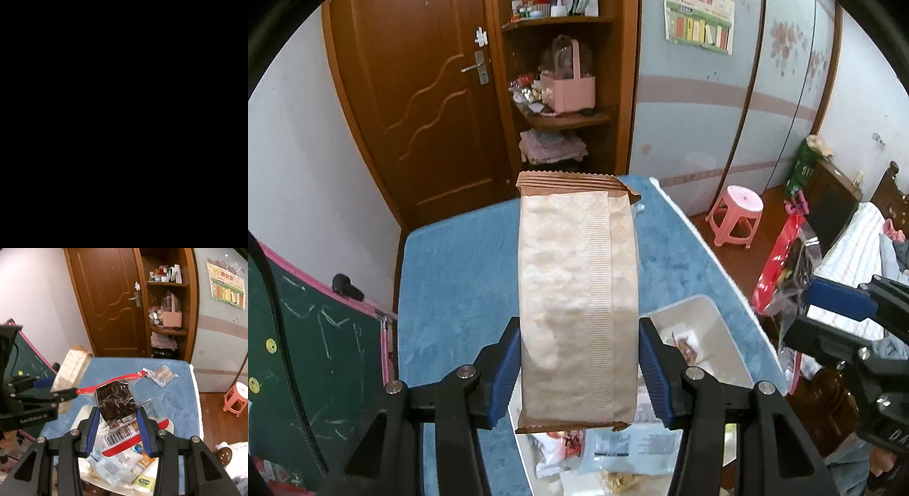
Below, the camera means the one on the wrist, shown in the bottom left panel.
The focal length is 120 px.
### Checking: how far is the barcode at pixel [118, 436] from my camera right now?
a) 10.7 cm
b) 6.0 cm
a)

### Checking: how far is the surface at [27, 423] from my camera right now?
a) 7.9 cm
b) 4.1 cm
a)

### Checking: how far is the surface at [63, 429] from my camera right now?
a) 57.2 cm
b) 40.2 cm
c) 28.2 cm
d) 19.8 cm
b)

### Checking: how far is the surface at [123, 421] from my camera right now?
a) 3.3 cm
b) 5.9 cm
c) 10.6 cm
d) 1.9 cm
c)

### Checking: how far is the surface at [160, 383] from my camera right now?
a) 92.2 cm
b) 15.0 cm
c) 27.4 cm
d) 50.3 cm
d)

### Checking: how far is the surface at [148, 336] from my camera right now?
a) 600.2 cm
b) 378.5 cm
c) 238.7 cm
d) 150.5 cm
d)

